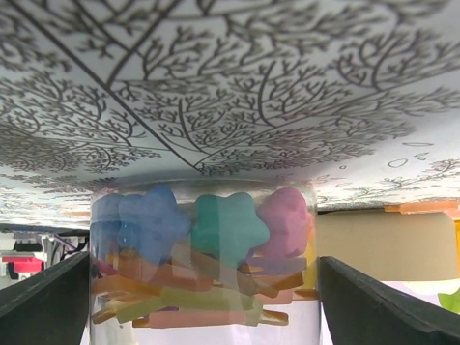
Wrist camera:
[request] How far is the jar @ column 206, row 307 from where the fingertips are?
[A] 3.1 centimetres [B] 4.3 centimetres
[reply] B
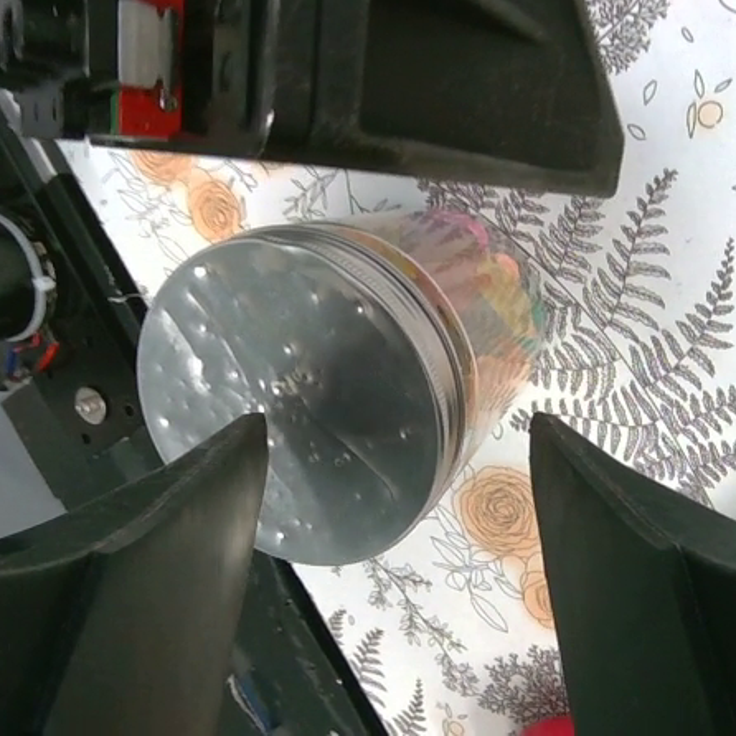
[request] How far is the silver lid @ column 279, row 324 from where the fingertips are?
[A] 1.9 centimetres [B] 6.9 centimetres [C] 3.7 centimetres [D] 1.0 centimetres
[reply] C
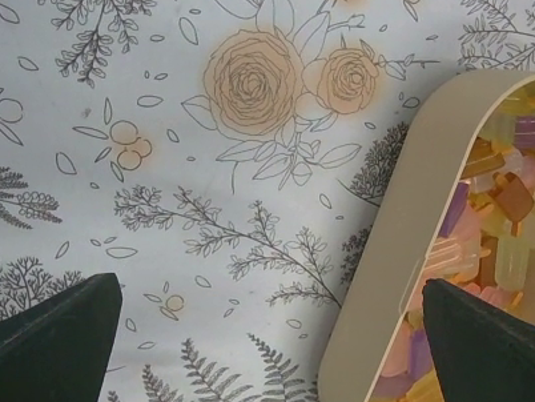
[request] How far is the floral cloth @ column 165, row 95 from where the fingertips are?
[A] 4.2 centimetres [B] 8.2 centimetres [C] 16.4 centimetres
[reply] B
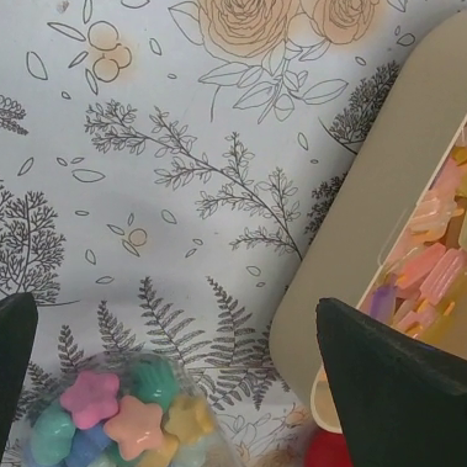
[request] How far is the floral cloth @ column 118, row 134 from where the fingertips are?
[A] 12.1 centimetres [B] 45.5 centimetres [C] 23.4 centimetres [D] 6.2 centimetres
[reply] D
